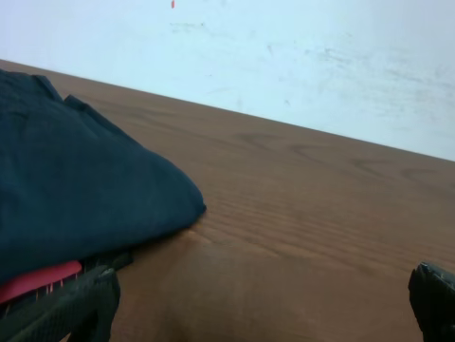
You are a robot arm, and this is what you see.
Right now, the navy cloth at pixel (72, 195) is 0.190 meters from the gripper tips.
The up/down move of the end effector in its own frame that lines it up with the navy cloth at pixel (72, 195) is 0.041 meters down.
